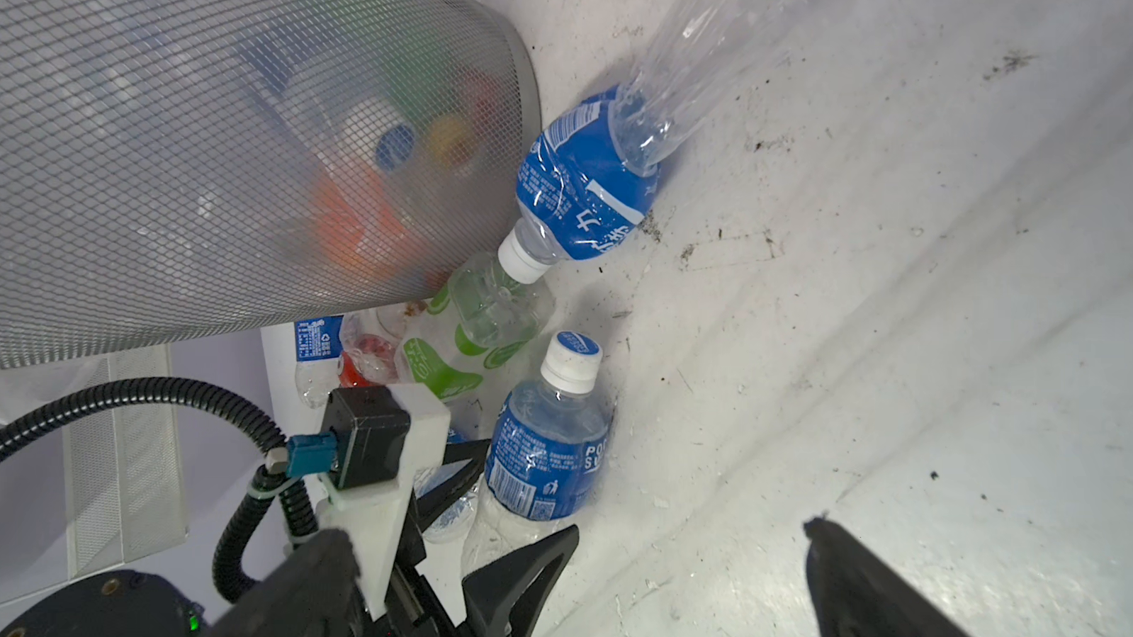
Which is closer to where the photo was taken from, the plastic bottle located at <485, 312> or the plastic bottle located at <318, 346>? plastic bottle located at <485, 312>
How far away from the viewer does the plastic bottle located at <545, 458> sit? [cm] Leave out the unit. 25.6
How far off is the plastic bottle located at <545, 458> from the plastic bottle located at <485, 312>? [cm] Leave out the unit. 8.6
